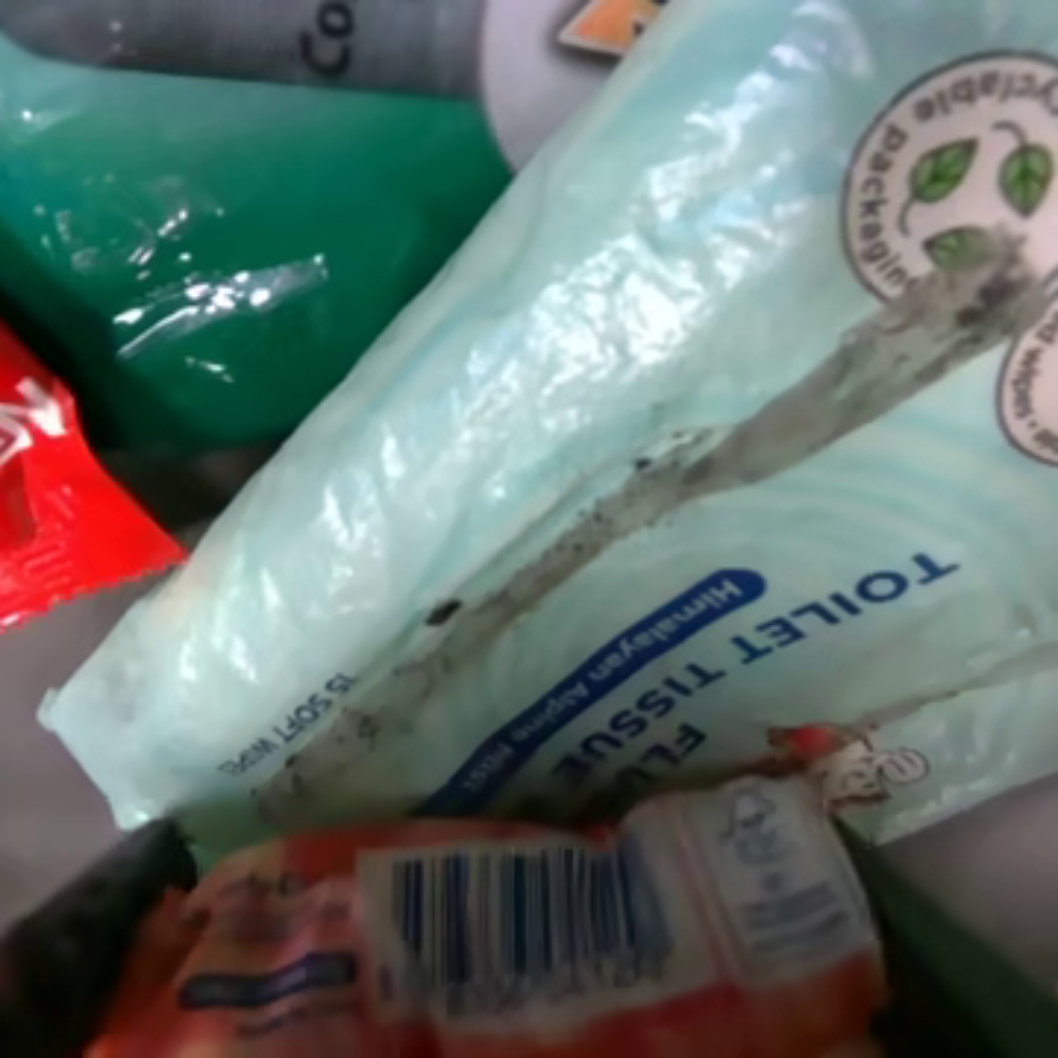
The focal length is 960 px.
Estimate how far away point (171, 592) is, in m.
0.092
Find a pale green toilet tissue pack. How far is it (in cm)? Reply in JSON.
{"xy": [730, 442], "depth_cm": 6.7}
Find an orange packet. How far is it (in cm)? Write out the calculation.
Location: (433, 971)
Edge pixels: (148, 916), (868, 916)
Size in pixels = 868 − 148 = 720 px
Physical size ≈ 5.6 cm
Distance from the camera = focal length × physical size / size in pixels = 960 × 5.6 / 720 = 7.5 cm
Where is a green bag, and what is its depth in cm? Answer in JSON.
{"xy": [201, 236], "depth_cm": 7.9}
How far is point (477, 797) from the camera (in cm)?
9.5
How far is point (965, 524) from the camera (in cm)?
6.9
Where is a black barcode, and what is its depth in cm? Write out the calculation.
Location: (501, 912)
Edge pixels: (400, 936), (667, 914)
Size in pixels = √((667 − 400)² + (936 − 914)²) = 268 px
Physical size ≈ 2.0 cm
Distance from the camera = focal length × physical size / size in pixels = 960 × 2.0 / 268 = 7.2 cm
